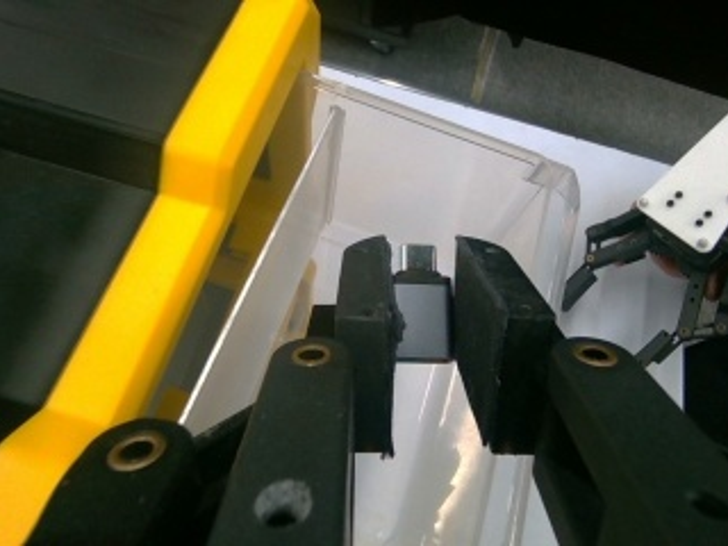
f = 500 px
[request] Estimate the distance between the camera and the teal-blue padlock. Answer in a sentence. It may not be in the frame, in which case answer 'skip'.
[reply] skip
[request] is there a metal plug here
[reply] Yep
